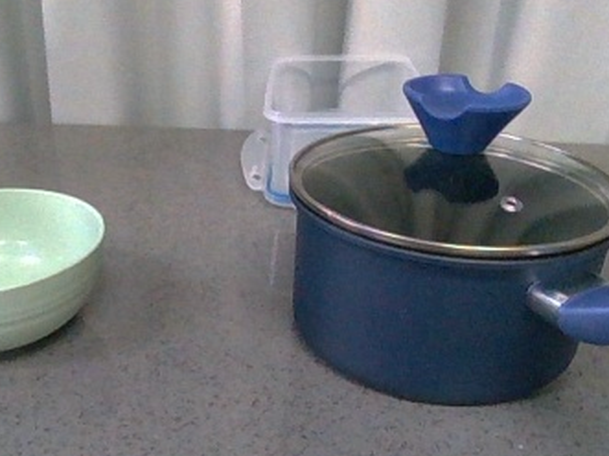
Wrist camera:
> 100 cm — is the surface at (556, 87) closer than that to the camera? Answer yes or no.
yes
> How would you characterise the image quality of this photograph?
The image is somewhat soft and grainy, although the main objects remain clearly recognisable.
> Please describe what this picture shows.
The picture shows a dark blue pot with a glass lid, a pale green bowl and a clear plastic container on a speckled grey surface, with a light curtain behind them.
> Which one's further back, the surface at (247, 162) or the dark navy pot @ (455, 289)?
the surface at (247, 162)
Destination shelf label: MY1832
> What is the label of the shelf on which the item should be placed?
The destination shelf label is MY1832.
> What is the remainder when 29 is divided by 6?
The remainder is 5.
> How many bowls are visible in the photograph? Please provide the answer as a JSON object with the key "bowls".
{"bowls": 1}
